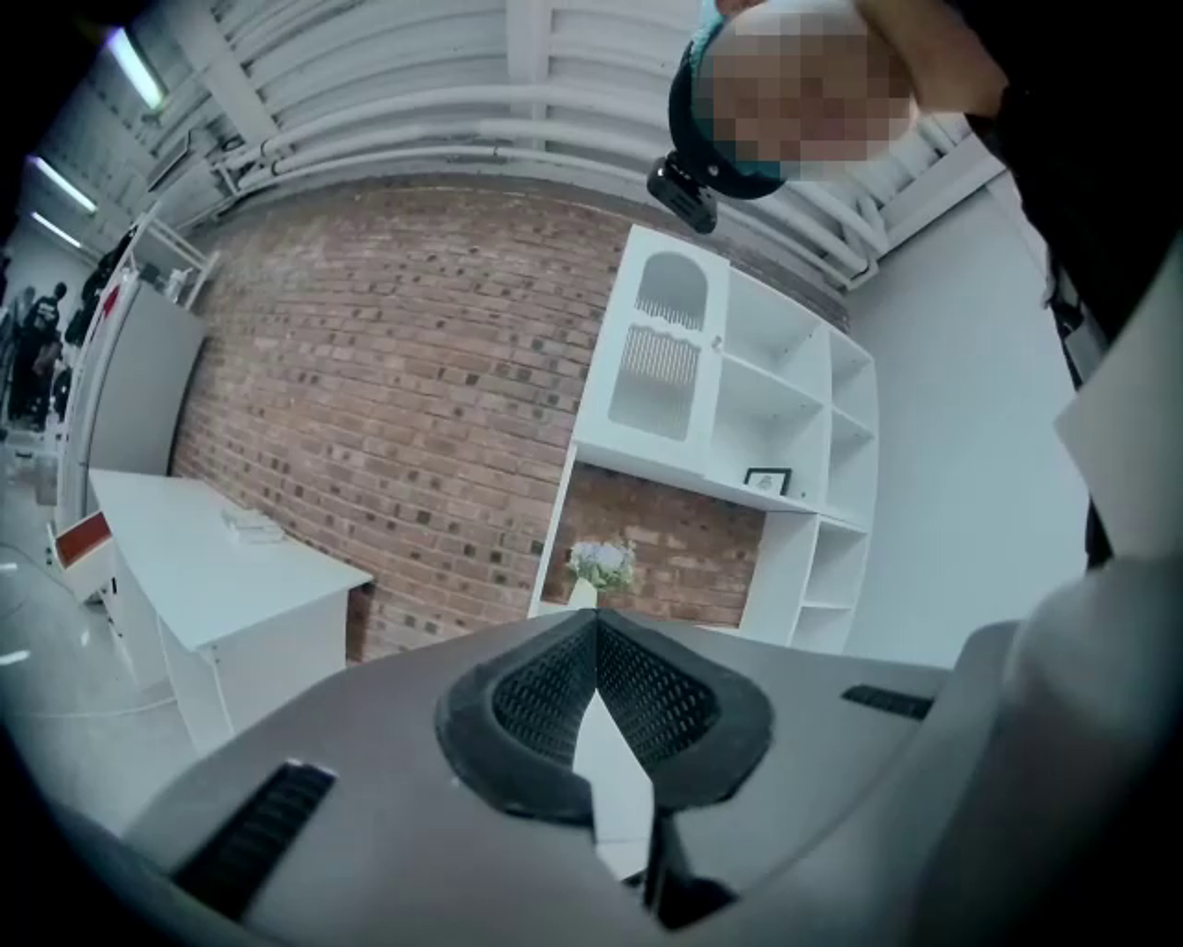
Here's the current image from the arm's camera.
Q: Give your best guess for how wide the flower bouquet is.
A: about 0.114 m
